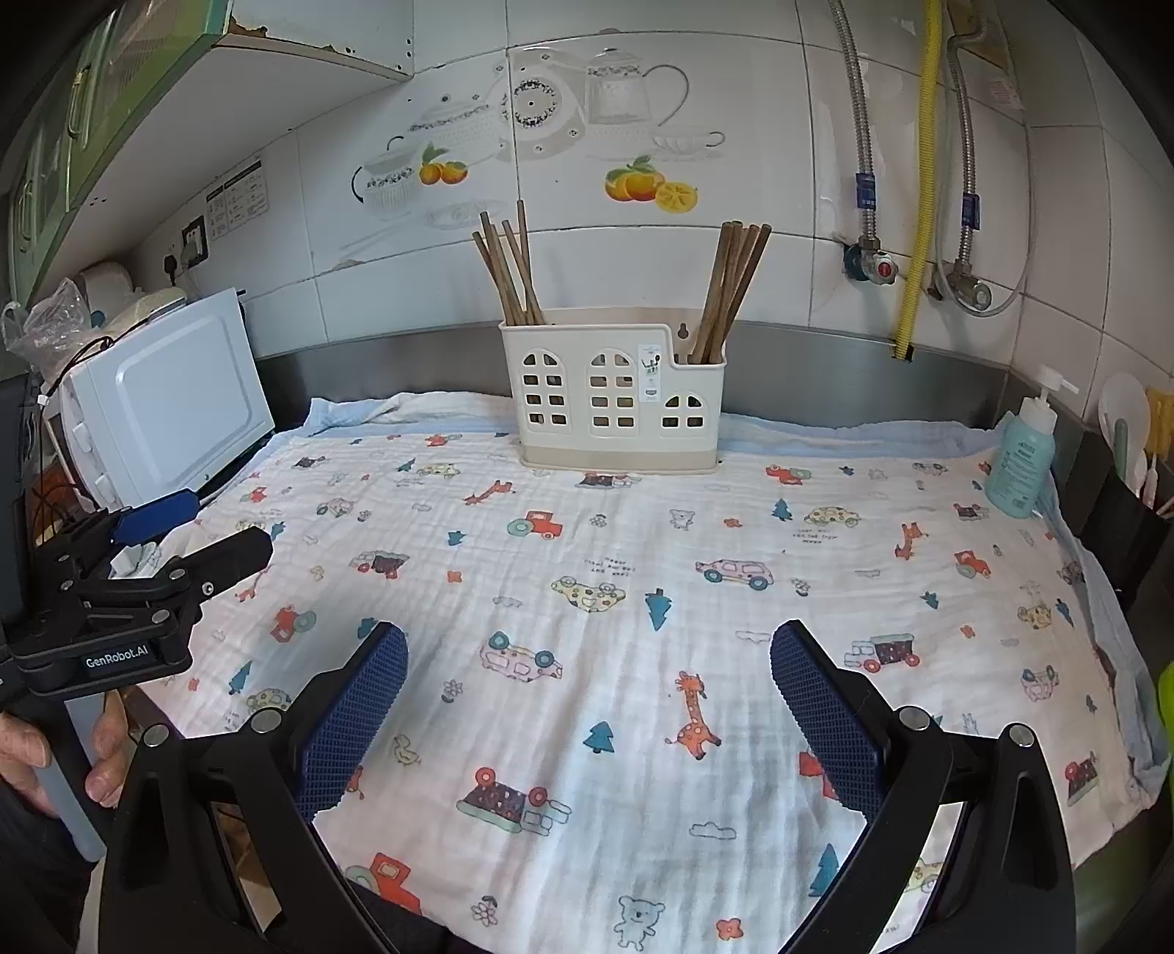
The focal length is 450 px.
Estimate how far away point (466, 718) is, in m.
0.23
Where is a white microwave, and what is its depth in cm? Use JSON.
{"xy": [205, 409], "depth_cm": 44.9}
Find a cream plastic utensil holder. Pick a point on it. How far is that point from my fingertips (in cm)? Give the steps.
Where the fingertips would meet: at (589, 624), depth: about 12.9 cm
Cream plastic utensil holder: at (605, 398), depth: about 38.5 cm
Forward = object depth - fingertip depth = 38.5 - 12.9 = 25.6 cm
Right of the fingertips: about 1.6 cm
Down from the fingertips: about -12.4 cm
Distance = sqrt(forward^2 + right^2 + down^2) = sqrt(25.6^2 + 1.6^2 + (-12.4)^2) = 28.5 cm
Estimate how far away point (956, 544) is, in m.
0.30
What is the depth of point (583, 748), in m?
0.21
